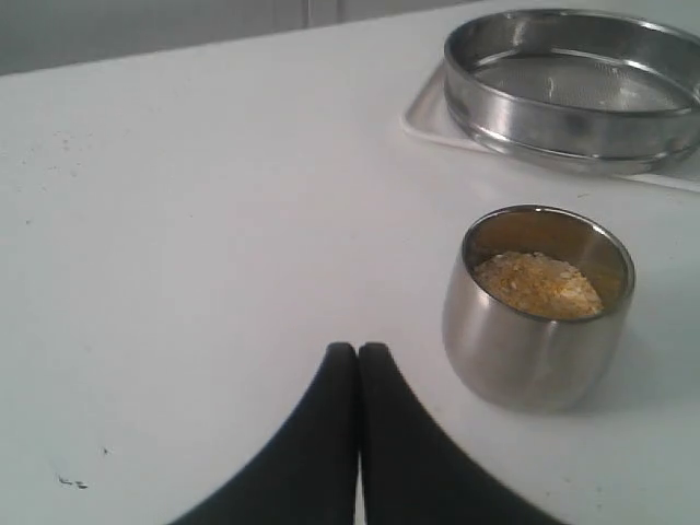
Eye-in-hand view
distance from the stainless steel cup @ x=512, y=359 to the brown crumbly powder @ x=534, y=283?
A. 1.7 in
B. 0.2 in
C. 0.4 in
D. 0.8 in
A
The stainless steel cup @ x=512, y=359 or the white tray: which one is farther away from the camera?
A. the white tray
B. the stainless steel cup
A
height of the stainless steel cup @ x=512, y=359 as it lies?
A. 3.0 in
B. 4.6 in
A
